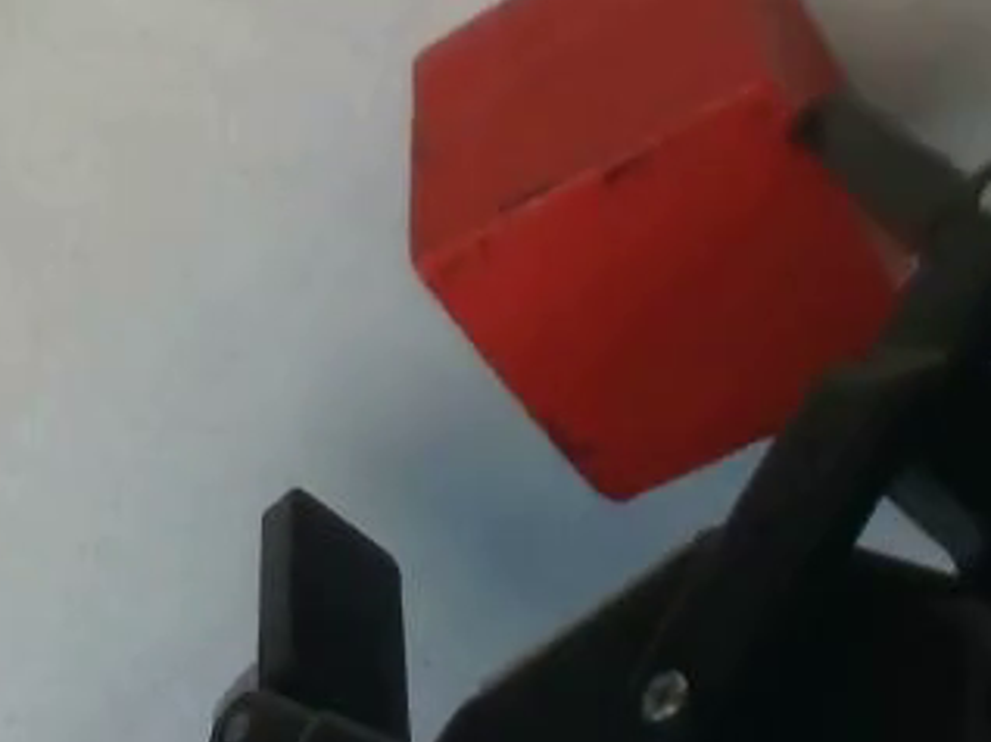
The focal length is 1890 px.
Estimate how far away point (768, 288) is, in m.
0.225
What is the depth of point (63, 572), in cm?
34.2
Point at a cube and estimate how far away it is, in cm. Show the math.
Location: (646, 185)
Endpoints: (457, 323), (796, 124)
Span in pixels = √((796 - 457)² + (323 - 124)²) = 393 px
True span ≈ 4.6 cm
Depth = focal length · true span / span in pixels = 1890 · 4.6 / 393 = 22.1 cm
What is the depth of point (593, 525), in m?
0.329
